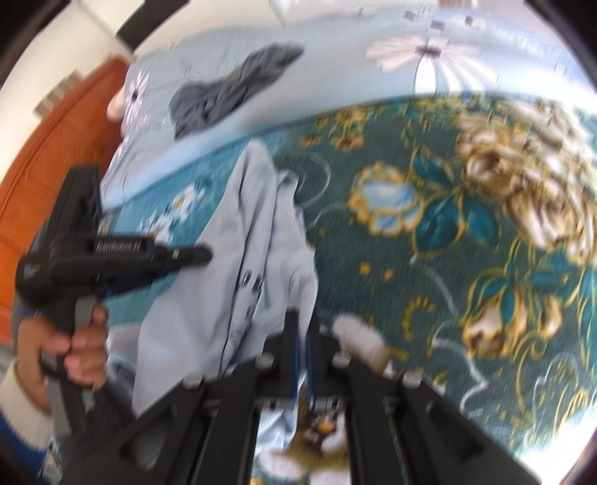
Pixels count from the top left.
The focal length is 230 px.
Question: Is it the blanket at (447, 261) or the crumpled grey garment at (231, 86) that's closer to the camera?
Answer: blanket

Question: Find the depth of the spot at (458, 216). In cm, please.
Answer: 15.7

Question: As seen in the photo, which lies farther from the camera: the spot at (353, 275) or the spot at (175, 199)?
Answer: spot at (175, 199)

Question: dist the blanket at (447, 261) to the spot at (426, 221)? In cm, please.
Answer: 3.9

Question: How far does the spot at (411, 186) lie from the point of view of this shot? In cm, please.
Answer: 18.8

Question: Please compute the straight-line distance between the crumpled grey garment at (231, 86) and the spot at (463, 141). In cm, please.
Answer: 37.4

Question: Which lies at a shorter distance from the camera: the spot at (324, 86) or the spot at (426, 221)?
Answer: spot at (426, 221)

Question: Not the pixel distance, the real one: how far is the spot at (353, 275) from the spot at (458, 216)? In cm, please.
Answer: 10.6

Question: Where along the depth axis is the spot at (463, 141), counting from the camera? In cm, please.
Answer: 17.8

